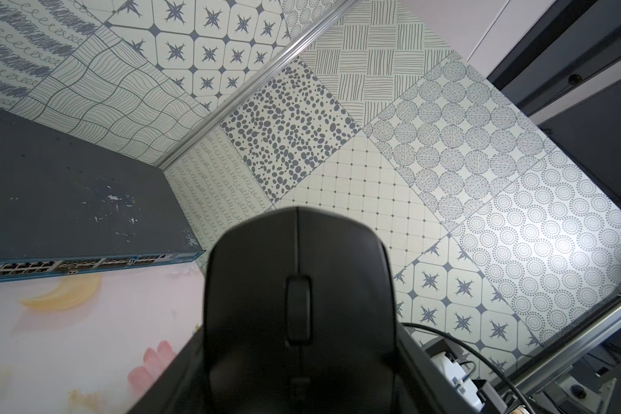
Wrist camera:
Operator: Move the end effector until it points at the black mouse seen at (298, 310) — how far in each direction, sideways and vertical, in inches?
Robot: 0.0 inches left, 1.1 inches up
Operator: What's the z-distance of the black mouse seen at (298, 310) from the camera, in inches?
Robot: 2.8 inches
